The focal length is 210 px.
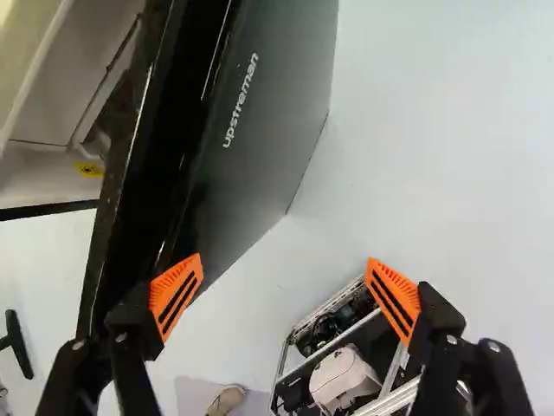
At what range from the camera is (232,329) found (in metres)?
1.022

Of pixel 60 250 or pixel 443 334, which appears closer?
pixel 443 334

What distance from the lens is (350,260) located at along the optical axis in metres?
0.909

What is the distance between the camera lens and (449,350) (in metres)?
0.098

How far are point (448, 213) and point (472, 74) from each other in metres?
0.515

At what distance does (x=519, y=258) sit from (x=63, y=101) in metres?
1.368

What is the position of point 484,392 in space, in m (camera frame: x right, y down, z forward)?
(0.094, 0.082, 0.092)

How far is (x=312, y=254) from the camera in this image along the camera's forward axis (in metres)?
0.922

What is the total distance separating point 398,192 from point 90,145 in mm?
927

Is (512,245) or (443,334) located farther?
(512,245)

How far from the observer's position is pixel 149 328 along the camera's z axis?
112 millimetres

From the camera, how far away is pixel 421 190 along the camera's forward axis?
2.712 ft

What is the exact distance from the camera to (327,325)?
85.5 cm

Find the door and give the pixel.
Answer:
(252, 146)

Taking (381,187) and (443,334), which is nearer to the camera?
(443,334)

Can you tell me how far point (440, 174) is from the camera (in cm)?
80.7

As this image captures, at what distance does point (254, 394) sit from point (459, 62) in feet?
5.753

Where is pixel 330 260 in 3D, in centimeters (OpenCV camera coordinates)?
(20.2, 19.3, 91.9)
